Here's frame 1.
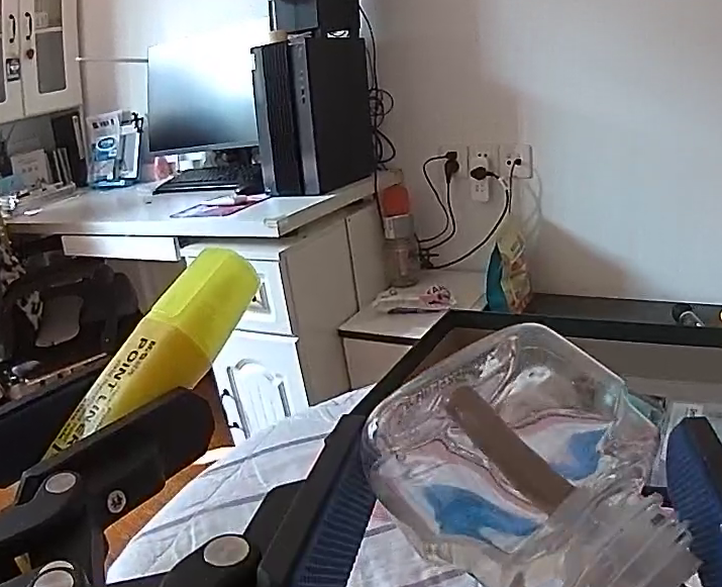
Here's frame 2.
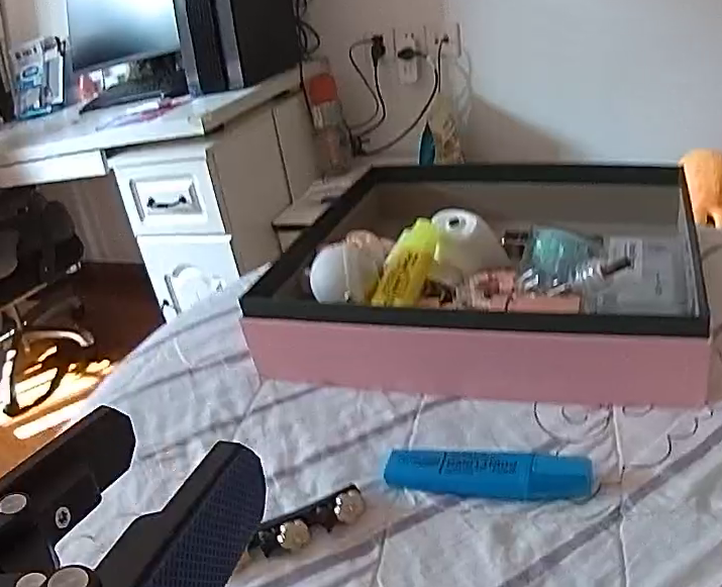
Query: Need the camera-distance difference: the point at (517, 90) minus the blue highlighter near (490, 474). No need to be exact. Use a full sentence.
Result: The difference in camera distance, the point at (517, 90) minus the blue highlighter near (490, 474), is 116 centimetres.
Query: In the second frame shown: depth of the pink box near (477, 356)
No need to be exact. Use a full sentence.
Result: The pink box near (477, 356) appears at a camera distance of 34 centimetres.
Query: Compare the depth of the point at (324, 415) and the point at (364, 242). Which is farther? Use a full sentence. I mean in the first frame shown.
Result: Between the point at (364, 242) and the point at (324, 415), the one that lies farther from the camera is the point at (364, 242).
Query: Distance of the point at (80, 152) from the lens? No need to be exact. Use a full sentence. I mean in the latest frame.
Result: The point at (80, 152) appears at a camera distance of 136 centimetres.
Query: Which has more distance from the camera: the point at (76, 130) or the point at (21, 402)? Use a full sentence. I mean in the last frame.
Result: Comparing how far the point at (21, 402) and the point at (76, 130) are from the camera, the farther is the point at (21, 402).
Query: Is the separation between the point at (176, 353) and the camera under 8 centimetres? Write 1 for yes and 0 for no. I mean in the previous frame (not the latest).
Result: 0
